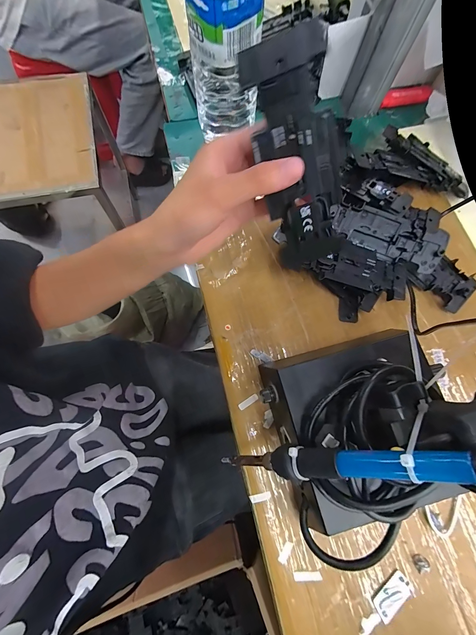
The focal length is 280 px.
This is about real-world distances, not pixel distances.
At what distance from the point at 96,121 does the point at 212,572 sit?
1.539 meters

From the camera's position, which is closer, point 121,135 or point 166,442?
point 166,442

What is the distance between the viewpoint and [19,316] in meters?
0.259

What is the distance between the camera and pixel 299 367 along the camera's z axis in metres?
0.225

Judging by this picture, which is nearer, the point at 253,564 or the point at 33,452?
the point at 33,452

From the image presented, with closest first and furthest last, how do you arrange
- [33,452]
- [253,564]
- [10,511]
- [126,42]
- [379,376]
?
1. [379,376]
2. [10,511]
3. [33,452]
4. [253,564]
5. [126,42]

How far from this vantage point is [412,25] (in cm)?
28.6

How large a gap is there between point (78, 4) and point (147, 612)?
4.816ft

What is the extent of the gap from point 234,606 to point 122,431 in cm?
49.9

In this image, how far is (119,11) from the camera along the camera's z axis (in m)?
0.765

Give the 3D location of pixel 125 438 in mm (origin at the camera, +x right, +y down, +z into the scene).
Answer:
(-148, 159, 362)

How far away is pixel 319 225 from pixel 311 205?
0.015 meters

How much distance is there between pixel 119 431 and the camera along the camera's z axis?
0.360m

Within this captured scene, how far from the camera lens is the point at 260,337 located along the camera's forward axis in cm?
28.5

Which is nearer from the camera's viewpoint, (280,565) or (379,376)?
(379,376)

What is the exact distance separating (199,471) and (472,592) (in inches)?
12.64

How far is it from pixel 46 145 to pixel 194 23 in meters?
0.635

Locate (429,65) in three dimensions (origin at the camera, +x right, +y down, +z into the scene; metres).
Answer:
(0.229, -0.301, 0.329)

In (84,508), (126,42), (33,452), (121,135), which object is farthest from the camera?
(121,135)

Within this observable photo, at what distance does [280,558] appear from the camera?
9.18 inches

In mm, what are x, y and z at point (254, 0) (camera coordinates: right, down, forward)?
(13, -247, 215)

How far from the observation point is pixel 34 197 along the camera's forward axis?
664 mm

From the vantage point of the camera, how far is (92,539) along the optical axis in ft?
0.876
